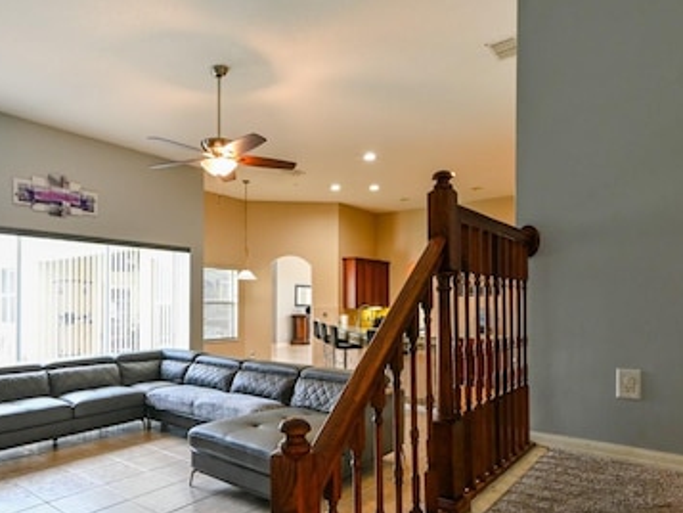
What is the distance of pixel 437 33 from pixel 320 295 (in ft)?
21.1

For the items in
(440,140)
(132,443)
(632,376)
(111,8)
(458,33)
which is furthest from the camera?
(440,140)

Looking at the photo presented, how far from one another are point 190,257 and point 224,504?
420 cm

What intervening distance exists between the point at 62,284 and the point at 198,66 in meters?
3.40

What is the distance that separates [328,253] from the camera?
32.1 feet

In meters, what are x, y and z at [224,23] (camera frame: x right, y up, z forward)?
(-0.84, 1.62, 3.48)

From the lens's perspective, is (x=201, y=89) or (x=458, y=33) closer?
(x=458, y=33)

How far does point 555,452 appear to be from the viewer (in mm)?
2066

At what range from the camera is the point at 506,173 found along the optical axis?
25.7 feet

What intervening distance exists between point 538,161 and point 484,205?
7.84 metres

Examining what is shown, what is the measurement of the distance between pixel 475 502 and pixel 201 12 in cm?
326

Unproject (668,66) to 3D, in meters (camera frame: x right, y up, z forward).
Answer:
(1.20, 0.70, 2.02)

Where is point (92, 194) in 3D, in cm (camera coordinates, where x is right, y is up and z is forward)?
(-298, 73, 567)

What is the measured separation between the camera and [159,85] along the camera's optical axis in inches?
174

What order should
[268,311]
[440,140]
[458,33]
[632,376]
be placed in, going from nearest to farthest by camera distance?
[632,376] < [458,33] < [440,140] < [268,311]

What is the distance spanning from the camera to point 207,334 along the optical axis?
8.61 m

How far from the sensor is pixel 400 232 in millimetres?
10872

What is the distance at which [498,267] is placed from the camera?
1.86 m

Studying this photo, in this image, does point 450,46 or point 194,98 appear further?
point 194,98

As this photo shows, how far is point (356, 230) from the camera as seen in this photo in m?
10.4

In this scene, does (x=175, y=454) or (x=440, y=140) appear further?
(x=440, y=140)

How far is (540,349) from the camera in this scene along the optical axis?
7.06 ft

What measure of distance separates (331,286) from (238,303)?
6.13ft
